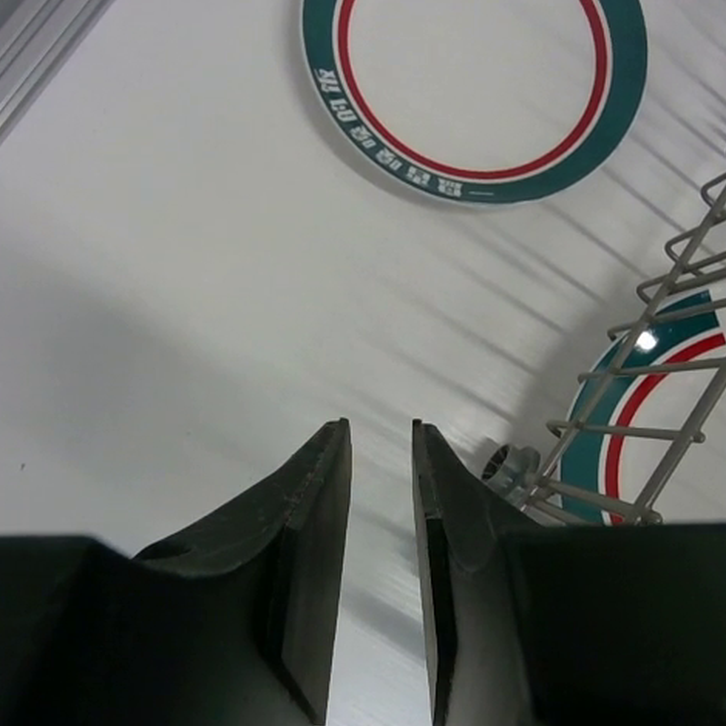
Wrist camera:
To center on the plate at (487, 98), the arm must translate right.
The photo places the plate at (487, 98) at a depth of 0.347 meters.
